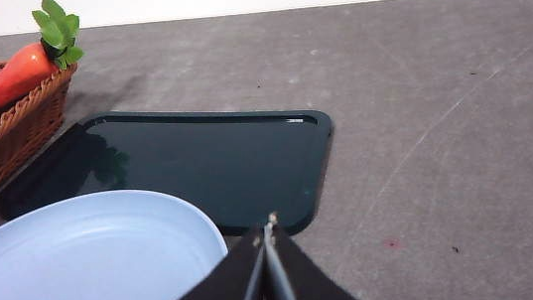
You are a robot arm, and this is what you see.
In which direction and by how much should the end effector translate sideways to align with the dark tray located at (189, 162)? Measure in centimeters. 6.6 cm left, more or less.
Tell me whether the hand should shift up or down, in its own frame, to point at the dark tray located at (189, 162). Move down.
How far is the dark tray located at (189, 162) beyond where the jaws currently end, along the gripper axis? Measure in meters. Around 0.252 m forward.
